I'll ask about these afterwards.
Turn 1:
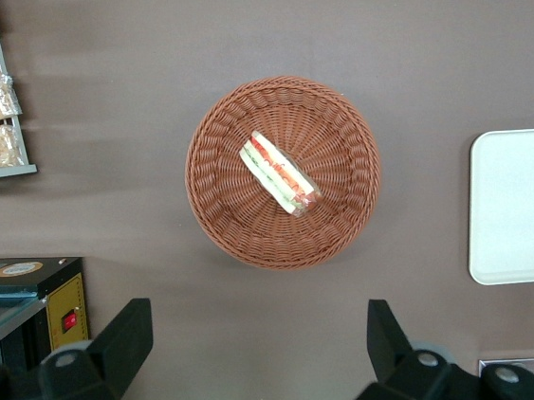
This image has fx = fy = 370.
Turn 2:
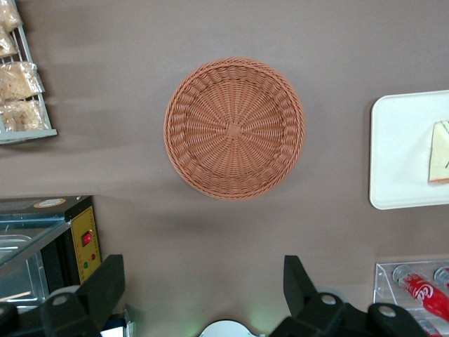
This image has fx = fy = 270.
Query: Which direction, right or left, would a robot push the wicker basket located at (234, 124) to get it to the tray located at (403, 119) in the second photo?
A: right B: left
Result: A
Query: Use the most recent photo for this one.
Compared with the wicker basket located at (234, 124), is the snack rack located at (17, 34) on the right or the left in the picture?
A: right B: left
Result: B
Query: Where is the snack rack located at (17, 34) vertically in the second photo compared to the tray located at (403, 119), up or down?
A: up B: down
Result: A
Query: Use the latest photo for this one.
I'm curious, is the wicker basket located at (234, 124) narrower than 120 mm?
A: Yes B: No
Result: B
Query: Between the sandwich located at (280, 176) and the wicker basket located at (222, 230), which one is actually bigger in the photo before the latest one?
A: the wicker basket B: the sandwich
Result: A
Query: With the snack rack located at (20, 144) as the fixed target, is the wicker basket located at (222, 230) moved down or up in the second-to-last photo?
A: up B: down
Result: A
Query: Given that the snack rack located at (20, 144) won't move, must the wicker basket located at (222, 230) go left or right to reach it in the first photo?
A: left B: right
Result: A
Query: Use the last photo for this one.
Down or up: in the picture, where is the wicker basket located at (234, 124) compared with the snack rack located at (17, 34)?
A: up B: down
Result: B
